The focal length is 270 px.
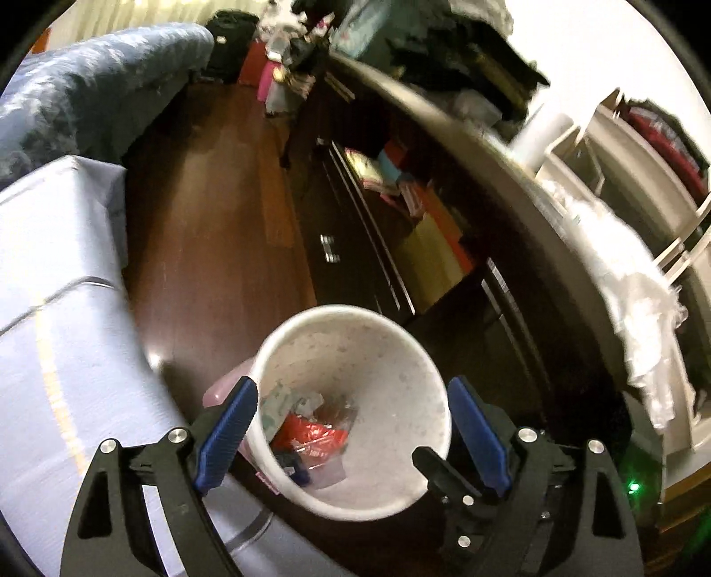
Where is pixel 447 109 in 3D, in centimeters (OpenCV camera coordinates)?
(20.2, -40.6, 42.9)

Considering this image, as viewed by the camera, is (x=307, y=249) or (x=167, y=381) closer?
(x=167, y=381)

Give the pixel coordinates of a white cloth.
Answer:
(631, 311)

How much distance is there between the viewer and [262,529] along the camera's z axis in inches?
3.56

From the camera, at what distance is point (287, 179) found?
1.118 metres

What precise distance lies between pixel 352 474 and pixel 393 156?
774 mm

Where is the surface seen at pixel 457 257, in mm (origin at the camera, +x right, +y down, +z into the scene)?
(185, -83, 441)

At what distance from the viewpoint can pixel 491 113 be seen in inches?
17.29

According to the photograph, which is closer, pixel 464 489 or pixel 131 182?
pixel 464 489

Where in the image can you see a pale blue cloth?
(53, 274)

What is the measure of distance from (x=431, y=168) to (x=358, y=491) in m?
0.490

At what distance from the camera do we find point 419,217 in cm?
62.1

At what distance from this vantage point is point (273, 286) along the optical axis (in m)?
0.790

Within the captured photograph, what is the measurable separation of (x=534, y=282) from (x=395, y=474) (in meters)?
0.278

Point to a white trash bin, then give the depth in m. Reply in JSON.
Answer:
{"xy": [399, 354], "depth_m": 0.327}

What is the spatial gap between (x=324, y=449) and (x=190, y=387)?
1.193ft

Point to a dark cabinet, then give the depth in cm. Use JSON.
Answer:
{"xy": [364, 231], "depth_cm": 56.5}

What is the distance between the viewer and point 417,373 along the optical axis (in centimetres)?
31.7

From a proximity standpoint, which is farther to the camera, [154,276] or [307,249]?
[307,249]

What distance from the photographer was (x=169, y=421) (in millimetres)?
101

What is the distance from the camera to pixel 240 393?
0.318 feet

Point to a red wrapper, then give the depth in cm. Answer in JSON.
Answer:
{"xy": [311, 433], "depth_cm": 38.1}
